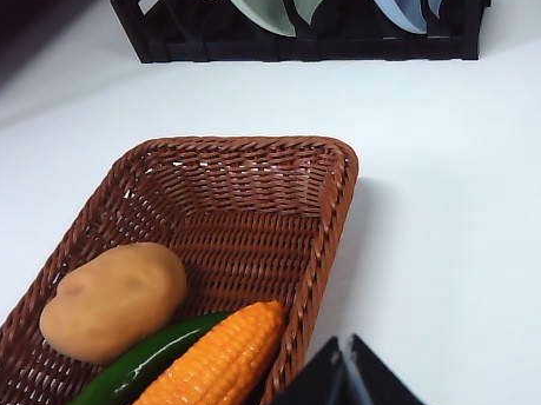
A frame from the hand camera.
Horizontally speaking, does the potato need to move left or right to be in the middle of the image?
right
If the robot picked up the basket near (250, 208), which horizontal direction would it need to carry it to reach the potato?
left
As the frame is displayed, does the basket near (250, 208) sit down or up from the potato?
up
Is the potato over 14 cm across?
no
